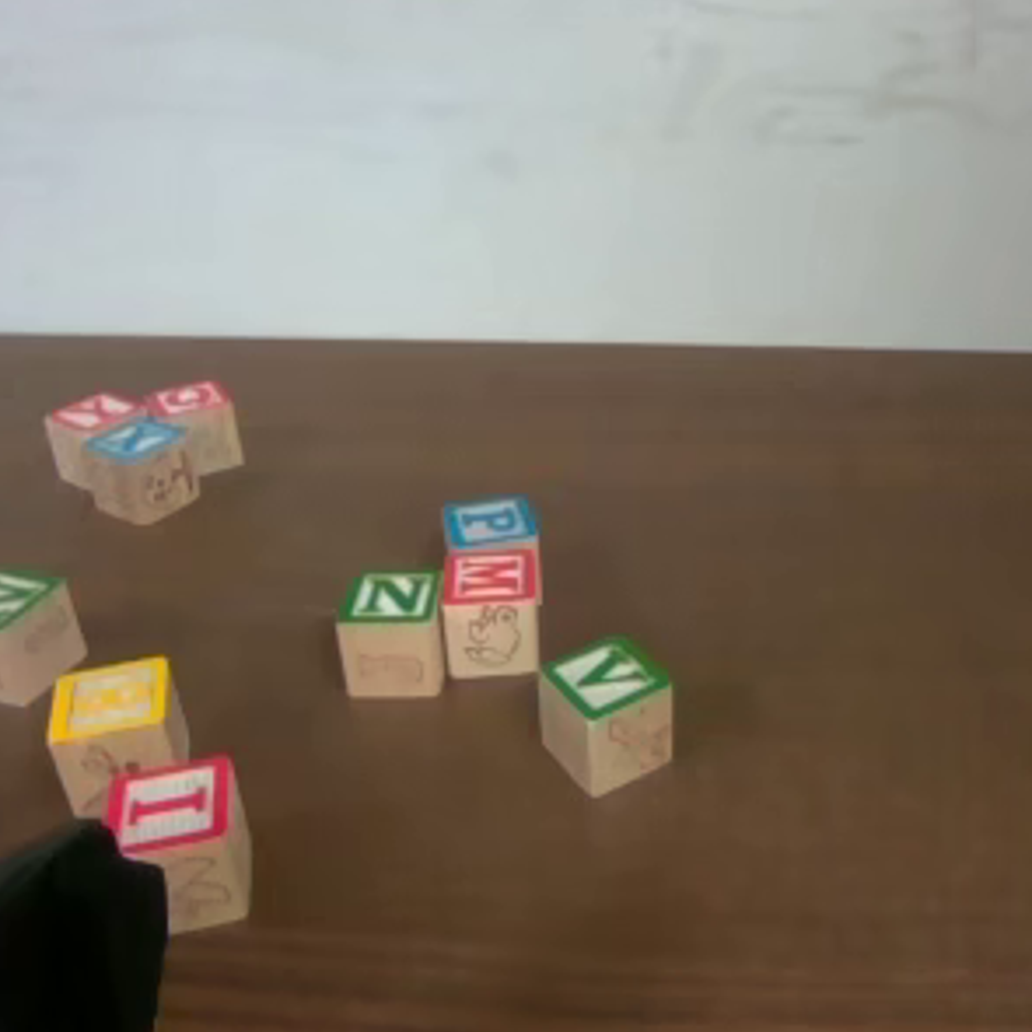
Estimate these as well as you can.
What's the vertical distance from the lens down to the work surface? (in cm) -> It's 24.7 cm up.
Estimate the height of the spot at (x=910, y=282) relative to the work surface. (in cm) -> Its height is 4.0 cm.
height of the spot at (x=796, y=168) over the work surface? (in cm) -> Its height is 10.1 cm.
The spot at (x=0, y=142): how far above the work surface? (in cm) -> Its height is 10.8 cm.
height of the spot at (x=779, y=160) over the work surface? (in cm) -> It's 10.5 cm up.
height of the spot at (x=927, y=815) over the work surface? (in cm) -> It's 0.0 cm up.
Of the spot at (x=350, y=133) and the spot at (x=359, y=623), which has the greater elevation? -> It's the spot at (x=350, y=133).
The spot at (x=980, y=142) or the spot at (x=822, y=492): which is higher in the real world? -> It's the spot at (x=980, y=142).
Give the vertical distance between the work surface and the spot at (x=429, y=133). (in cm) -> It's 11.5 cm up.
